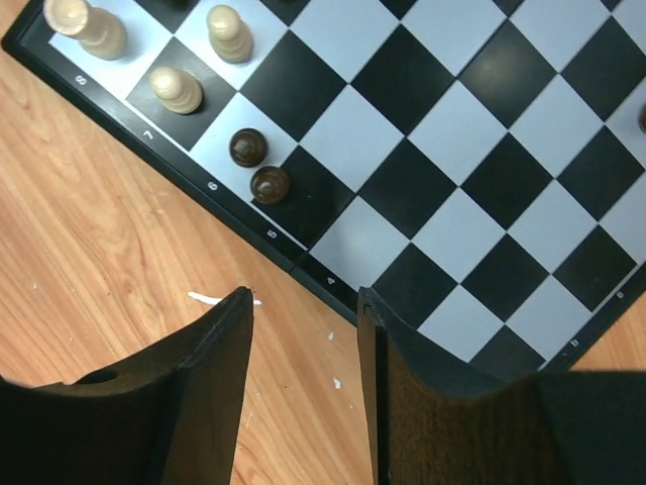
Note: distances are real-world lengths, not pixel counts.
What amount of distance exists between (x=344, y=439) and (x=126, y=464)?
0.19 metres

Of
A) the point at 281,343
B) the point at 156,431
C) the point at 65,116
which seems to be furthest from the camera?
the point at 281,343

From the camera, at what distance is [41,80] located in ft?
0.58

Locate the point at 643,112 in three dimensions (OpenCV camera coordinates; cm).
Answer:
(14.1, -5.7, 18.9)

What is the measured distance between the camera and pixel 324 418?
0.730ft

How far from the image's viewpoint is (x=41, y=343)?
0.20 m

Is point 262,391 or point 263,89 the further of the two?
point 262,391

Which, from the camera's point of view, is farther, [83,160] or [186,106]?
[83,160]

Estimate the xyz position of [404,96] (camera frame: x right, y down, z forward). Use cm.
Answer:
(3.4, -6.0, 17.8)

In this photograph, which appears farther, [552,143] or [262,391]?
[262,391]

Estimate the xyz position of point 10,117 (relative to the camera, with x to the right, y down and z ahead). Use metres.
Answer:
(-0.130, -0.052, 0.178)

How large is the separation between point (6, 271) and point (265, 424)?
0.14 m

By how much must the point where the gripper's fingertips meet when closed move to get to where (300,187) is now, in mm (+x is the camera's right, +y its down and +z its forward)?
(-3, -42, 33)

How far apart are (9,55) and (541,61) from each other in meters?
0.21

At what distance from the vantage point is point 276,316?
208 millimetres

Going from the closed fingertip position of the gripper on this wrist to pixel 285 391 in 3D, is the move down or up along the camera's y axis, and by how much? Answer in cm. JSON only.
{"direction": "down", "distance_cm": 5.6}

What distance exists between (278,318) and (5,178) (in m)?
0.13

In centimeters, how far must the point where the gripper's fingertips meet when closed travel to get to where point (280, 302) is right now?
6.0

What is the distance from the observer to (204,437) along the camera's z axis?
0.08m

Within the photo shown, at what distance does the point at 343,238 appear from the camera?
189mm

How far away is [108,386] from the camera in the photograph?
0.211ft

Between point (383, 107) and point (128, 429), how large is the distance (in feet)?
0.51

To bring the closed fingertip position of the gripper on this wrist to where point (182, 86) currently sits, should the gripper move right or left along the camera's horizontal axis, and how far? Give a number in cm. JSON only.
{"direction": "left", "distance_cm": 4.2}

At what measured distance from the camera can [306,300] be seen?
20.8 centimetres

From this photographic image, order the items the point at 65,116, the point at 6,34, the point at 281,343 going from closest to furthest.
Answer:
the point at 6,34, the point at 65,116, the point at 281,343

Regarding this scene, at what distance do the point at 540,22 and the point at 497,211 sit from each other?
3.13 inches

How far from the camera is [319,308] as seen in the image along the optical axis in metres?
0.21
